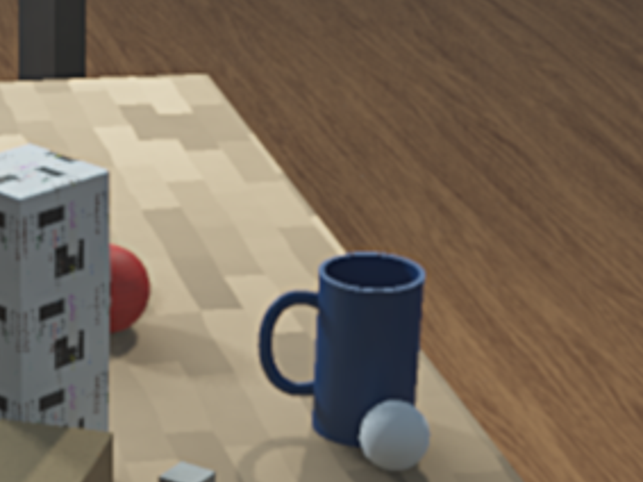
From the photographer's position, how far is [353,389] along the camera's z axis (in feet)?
4.571

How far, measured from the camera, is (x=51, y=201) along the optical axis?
125.3 centimetres

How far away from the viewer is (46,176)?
4.168ft

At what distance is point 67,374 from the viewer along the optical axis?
1300 mm

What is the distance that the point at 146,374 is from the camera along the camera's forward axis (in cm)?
149.8

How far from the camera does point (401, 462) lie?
136.0 centimetres

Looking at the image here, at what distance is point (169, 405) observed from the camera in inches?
57.18

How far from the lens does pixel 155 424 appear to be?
1425 mm
